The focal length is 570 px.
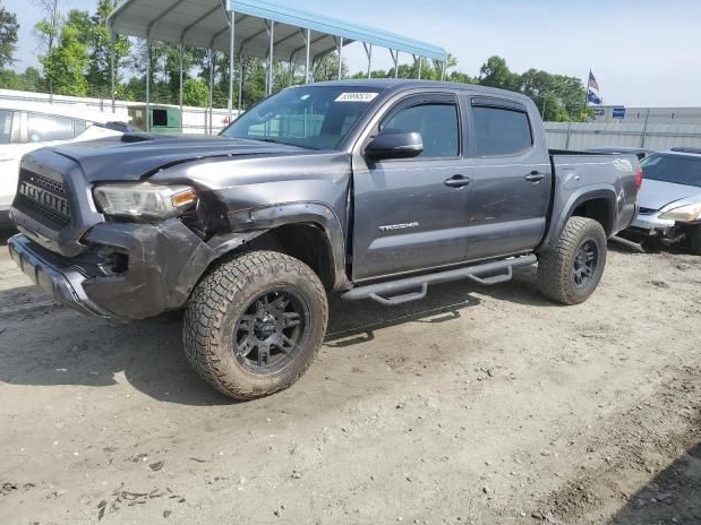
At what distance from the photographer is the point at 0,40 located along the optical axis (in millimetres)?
56460

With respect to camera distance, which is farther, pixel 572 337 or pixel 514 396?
pixel 572 337

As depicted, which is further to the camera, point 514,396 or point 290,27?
point 290,27

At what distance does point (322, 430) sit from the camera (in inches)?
126

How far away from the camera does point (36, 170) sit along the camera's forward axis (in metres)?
3.49

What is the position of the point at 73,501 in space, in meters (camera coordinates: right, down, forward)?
(-1.21, 1.05, 2.51)

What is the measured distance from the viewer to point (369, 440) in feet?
10.3

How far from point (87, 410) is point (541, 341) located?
3.43m

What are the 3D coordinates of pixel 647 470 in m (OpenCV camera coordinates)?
(1.55, 1.09, 3.00)

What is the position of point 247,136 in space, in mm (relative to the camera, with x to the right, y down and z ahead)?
(-789, -967, 4405)

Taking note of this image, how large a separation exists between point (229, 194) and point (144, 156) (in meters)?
0.51

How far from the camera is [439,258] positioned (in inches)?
172

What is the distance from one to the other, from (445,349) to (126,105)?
75.6 ft

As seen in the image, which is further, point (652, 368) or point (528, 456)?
point (652, 368)

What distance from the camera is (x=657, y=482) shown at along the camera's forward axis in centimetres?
290

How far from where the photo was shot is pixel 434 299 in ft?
18.3

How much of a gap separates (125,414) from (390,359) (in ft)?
6.00

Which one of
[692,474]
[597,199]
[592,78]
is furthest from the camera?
[592,78]

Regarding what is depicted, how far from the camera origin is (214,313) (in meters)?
3.14

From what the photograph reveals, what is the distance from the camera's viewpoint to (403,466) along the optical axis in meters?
2.92

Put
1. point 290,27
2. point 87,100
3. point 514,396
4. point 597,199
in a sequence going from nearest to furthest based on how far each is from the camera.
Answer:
point 514,396, point 597,199, point 290,27, point 87,100

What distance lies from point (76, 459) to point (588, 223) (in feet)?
15.7

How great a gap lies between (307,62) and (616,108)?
129ft
